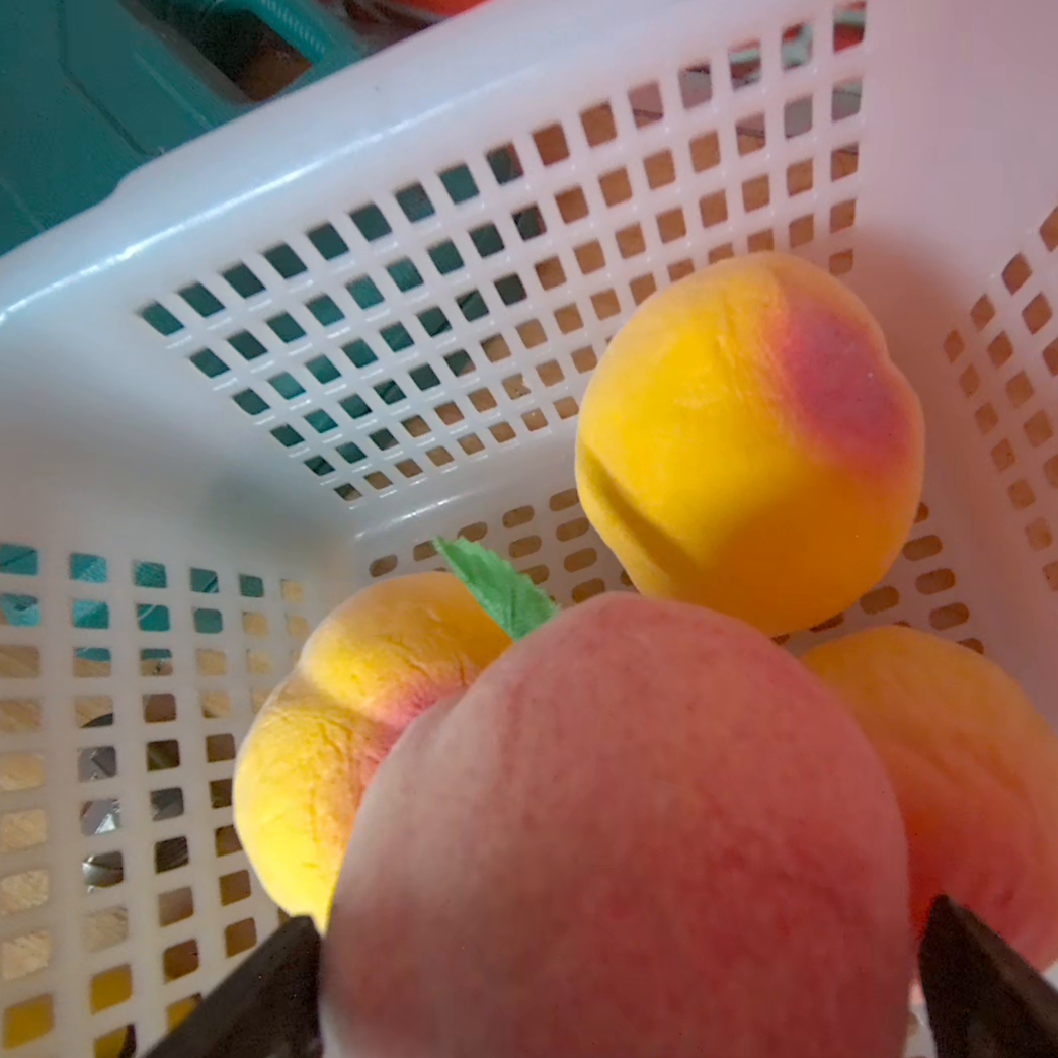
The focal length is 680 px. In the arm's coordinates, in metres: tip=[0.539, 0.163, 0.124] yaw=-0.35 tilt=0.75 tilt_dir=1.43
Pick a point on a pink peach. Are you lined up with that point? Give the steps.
Pink peach: pixel (620, 810)
Where the gripper would land if lowered straight down: (633, 952)
Error right in the picture ≈ 0.003 m
Error up in the picture ≈ 0.019 m
Picture right, in the arm's axes = (cos(yaw), sin(yaw)) = (cos(-0.35), sin(-0.35)) = (0.939, -0.343)
Picture up, in the arm's axes = (-sin(yaw), cos(yaw)) = (0.343, 0.939)
Move = error right × picture right + error up × picture up = 0.003 × (0.939, -0.343) + 0.019 × (0.343, 0.939) = (0.009, 0.017) m
Target = tip + move = (0.539, 0.163) + (0.009, 0.017) = (0.548, 0.180) m
Distance to move = √(0.009² + 0.017²) = 0.019 m
Lined up (within 0.02 m)? 0.019 < 0.02, so yes
